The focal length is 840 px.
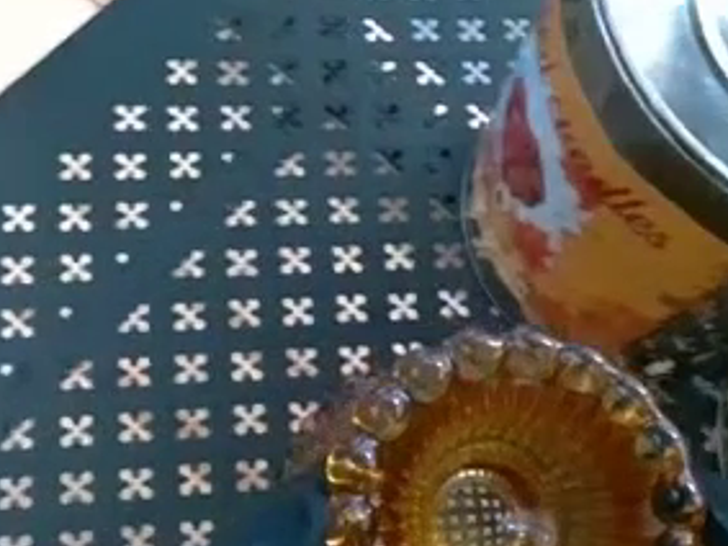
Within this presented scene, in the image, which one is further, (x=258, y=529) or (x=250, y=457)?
(x=250, y=457)

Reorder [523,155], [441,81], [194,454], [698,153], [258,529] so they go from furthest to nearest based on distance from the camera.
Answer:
1. [441,81]
2. [194,454]
3. [523,155]
4. [698,153]
5. [258,529]

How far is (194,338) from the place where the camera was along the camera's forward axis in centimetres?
17.5

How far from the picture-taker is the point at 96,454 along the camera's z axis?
0.166 metres

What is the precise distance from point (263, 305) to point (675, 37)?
10.2cm

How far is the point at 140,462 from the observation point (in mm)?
166

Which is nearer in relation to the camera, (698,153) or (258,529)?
(258,529)

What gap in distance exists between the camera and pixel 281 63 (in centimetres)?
19.7

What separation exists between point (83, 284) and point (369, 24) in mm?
89

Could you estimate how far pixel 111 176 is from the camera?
18.6 centimetres

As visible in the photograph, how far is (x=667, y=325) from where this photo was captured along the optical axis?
0.140 meters

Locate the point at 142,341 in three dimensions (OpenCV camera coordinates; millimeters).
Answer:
(-45, 14, 174)

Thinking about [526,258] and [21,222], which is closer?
[526,258]

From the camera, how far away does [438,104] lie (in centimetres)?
19.7

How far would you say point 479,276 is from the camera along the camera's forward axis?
182 millimetres

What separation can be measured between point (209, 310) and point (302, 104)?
0.172 ft

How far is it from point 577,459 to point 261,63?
0.136m

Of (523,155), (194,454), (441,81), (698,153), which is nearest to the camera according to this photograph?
(698,153)

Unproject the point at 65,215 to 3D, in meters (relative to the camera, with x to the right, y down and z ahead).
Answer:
(-0.063, -0.012, 0.182)

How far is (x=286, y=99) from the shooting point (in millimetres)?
195

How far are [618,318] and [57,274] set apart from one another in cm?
11.4

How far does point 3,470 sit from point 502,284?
0.105 metres

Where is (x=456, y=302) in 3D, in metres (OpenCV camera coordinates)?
(0.021, 0.007, 0.181)
